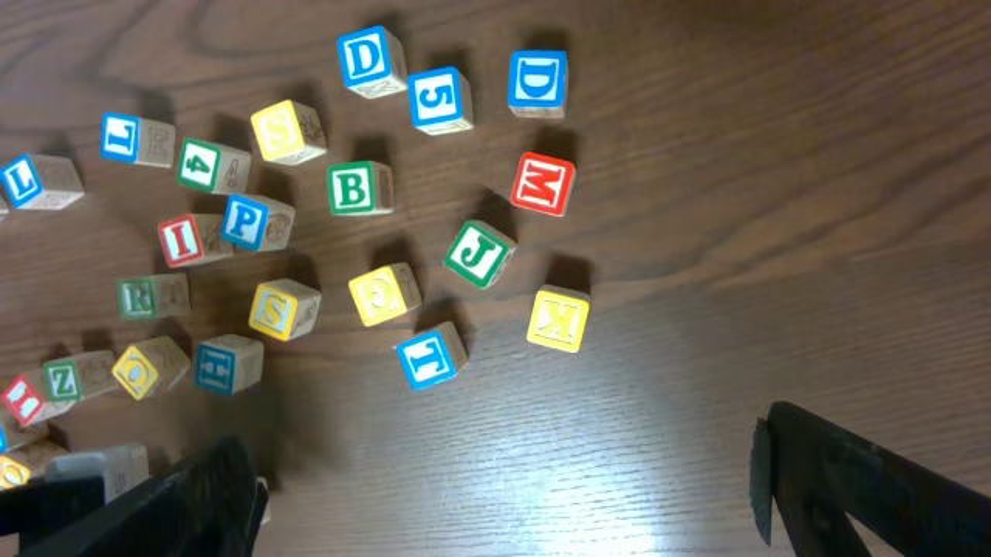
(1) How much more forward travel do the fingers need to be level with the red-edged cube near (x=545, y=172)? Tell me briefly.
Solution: About 20.3 cm.
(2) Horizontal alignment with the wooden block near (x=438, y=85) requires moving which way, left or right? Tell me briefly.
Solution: Left, as far as I can tell.
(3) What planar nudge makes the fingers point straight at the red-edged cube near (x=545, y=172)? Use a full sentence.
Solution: 2.9 cm to the right and 0.8 cm up should do it.
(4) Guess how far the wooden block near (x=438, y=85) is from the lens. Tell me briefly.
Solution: It's roughly 28.3 cm from the lens.
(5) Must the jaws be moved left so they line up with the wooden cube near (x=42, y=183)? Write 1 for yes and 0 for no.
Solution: 1
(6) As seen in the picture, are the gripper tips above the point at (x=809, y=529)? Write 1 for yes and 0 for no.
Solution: 1.
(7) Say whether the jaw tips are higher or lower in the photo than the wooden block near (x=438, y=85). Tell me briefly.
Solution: The jaw tips are lower in the photo.
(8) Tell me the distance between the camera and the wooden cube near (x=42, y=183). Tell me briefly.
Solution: The wooden cube near (x=42, y=183) sits about 35.0 cm away.
